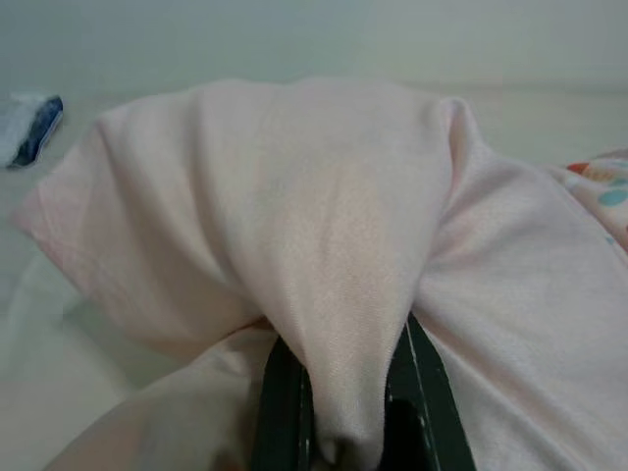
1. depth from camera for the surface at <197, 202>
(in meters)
0.107 m
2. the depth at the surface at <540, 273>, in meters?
0.105 m
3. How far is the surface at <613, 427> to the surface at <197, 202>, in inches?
4.3 in
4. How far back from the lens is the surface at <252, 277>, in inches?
3.0 in
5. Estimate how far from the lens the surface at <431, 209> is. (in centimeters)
9.5 cm
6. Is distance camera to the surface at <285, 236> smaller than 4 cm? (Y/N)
N
